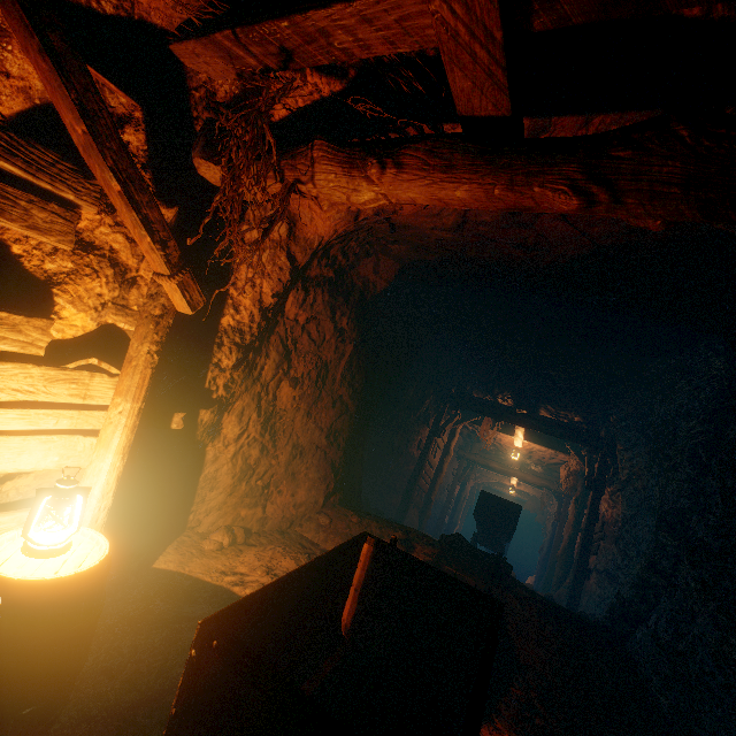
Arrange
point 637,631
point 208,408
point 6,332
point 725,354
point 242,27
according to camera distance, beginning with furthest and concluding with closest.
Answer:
1. point 725,354
2. point 637,631
3. point 208,408
4. point 6,332
5. point 242,27

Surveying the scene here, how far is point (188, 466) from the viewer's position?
4.34 metres

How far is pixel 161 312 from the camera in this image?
2.71 m

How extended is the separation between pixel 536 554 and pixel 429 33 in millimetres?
31046

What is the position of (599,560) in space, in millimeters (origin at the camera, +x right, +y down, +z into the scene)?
(5884, 4891, 9344)

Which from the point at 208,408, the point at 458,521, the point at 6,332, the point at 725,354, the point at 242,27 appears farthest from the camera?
the point at 458,521

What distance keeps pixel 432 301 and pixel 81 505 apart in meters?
6.88

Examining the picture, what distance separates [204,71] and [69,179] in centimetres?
108

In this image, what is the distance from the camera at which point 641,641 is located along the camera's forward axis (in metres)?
4.20

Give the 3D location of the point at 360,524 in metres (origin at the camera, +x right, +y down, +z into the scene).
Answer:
(-0.11, 2.41, 5.66)

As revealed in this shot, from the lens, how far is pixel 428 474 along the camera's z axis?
39.1 ft

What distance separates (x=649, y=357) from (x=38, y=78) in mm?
8445

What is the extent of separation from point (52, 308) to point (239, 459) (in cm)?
298

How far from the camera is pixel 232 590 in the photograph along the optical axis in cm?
388

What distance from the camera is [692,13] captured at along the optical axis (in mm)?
1617

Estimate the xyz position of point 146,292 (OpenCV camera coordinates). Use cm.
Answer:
(-166, -57, 277)

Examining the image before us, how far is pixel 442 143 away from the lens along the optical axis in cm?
192

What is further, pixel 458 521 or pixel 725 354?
pixel 458 521

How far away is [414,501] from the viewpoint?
1123 cm

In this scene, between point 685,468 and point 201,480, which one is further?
point 685,468

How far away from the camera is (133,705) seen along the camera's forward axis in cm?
252

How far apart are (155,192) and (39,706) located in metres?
3.11

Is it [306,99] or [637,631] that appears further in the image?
[637,631]
